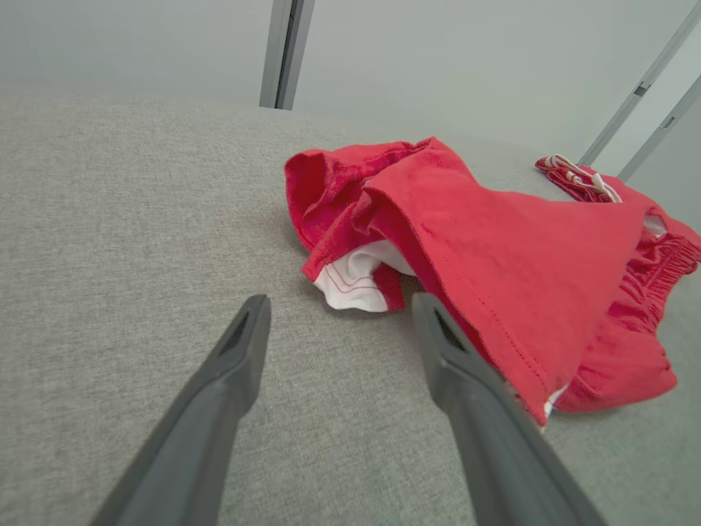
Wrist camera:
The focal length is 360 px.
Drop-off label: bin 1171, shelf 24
What's the straight distance from the point at (621,371) over to the garment at (511,263)? 7.5 centimeters.
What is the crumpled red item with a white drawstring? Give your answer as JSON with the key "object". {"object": "garment"}
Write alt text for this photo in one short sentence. Robot gripper facing a rumpled red garment on a grey surface.
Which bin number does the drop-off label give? The label gives bin 1171.
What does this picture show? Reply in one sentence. A crumpled red garment with some white parts lies on a grey fabric-like surface in front of two dark gripper fingers, with pale panels behind.
am i right that the point at (634,269) is further from camera than the garment at (511,263) Yes.
